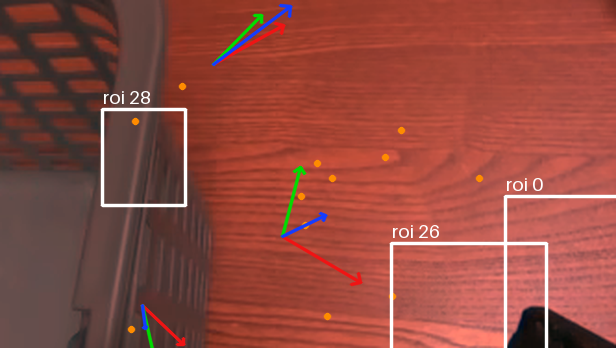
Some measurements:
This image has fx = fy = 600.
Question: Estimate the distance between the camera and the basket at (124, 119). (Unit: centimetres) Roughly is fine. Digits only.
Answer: 19

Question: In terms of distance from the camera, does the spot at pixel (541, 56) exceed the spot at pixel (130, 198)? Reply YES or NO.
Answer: YES

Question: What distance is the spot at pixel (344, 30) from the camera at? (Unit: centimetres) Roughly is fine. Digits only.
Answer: 51

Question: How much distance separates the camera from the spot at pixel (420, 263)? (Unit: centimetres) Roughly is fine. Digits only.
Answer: 45

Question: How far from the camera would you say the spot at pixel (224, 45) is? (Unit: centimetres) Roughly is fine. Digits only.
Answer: 51

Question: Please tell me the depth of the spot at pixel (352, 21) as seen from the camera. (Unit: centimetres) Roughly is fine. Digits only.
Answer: 51

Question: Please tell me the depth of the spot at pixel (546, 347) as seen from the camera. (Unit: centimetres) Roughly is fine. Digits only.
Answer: 9

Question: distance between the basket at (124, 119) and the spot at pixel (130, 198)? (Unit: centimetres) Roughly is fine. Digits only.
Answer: 3

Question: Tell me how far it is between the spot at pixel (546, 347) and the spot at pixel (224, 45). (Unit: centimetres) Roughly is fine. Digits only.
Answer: 45

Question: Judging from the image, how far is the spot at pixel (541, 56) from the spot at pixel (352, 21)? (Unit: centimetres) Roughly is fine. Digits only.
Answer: 15

